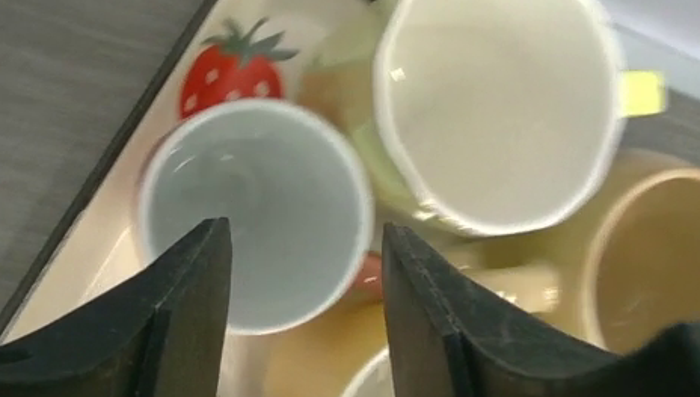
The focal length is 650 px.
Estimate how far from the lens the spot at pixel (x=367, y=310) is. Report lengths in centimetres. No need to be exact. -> 23 centimetres.
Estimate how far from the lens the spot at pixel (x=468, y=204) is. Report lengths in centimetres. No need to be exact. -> 18 centimetres.
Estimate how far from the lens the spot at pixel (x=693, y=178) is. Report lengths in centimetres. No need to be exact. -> 24 centimetres.
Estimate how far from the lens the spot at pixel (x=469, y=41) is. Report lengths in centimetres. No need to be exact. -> 18 centimetres.
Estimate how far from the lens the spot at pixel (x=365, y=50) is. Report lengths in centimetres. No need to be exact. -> 18 centimetres.
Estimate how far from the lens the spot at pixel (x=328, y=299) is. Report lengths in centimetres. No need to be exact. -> 19 centimetres.
